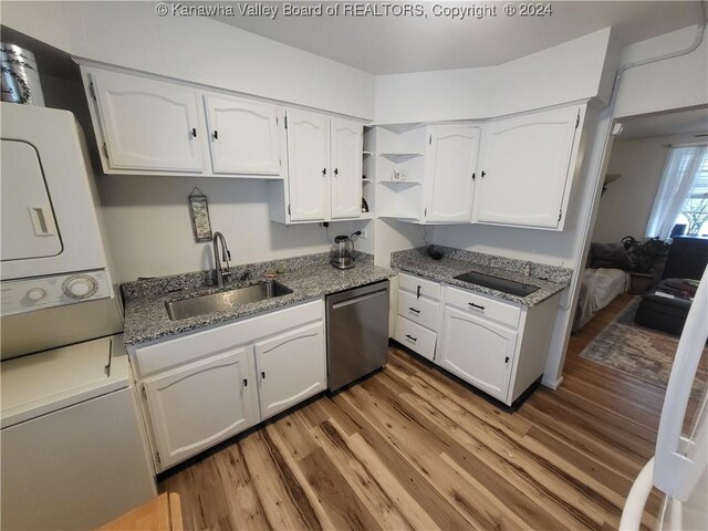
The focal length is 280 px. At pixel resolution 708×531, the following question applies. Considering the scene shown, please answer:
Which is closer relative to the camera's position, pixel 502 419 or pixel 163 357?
pixel 163 357

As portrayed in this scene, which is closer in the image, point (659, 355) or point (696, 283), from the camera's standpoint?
point (659, 355)

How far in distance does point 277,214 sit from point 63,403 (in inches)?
57.8

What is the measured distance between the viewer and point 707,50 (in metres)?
1.42

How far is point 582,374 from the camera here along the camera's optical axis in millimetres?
2402

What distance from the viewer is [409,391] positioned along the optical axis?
7.20ft

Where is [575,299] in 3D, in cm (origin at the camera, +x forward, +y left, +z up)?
(211, -167, -25)

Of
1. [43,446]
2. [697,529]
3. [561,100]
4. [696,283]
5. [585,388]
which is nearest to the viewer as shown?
[697,529]

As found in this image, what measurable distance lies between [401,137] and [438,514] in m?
2.49

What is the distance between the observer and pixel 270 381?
5.77 feet

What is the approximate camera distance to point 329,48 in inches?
69.7

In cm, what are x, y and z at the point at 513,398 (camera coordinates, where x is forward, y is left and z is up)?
(196, -112, -94)

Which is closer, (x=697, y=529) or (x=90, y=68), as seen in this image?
(x=697, y=529)

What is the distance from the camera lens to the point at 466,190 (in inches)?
87.7

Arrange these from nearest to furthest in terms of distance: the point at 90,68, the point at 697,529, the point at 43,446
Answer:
the point at 697,529 < the point at 43,446 < the point at 90,68

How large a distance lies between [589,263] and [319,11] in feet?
16.8

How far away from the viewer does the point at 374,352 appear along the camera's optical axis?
228cm

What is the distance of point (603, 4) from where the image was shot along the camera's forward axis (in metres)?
1.33

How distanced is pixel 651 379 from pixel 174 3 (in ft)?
13.7

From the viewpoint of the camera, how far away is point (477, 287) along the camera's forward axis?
1.98m

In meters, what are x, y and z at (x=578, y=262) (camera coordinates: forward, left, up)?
(2.00, -1.61, 0.02)

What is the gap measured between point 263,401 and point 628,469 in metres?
2.16

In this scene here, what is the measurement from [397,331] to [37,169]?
2.50 meters
